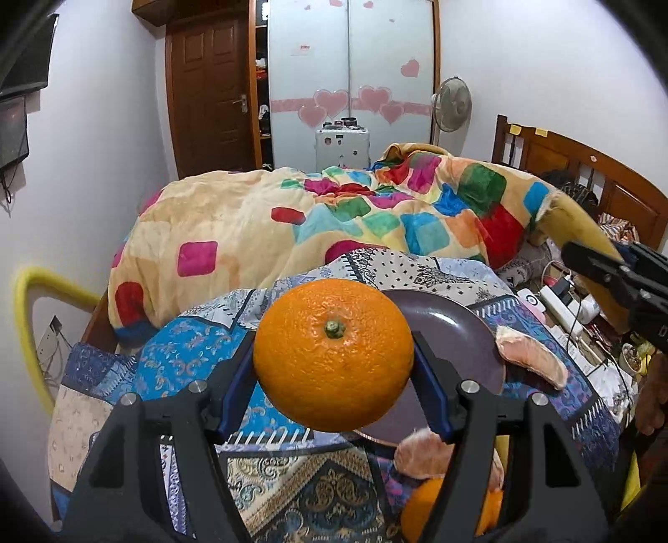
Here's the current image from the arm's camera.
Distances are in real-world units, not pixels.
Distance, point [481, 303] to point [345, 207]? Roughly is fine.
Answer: 46 centimetres
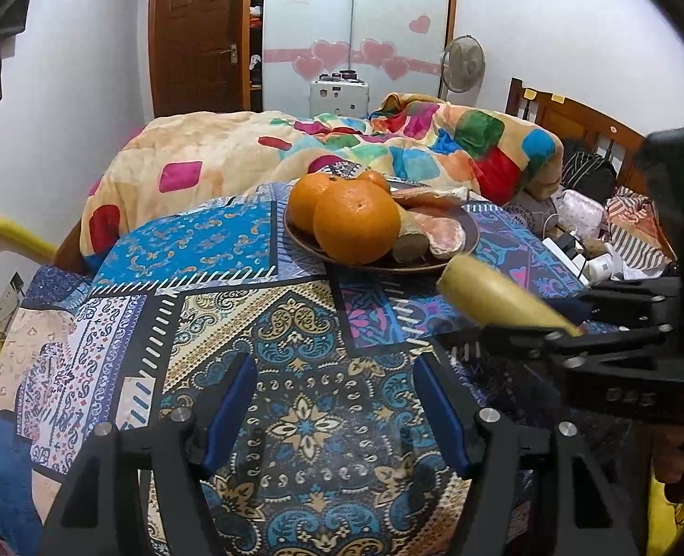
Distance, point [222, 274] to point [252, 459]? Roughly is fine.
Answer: 16 centimetres
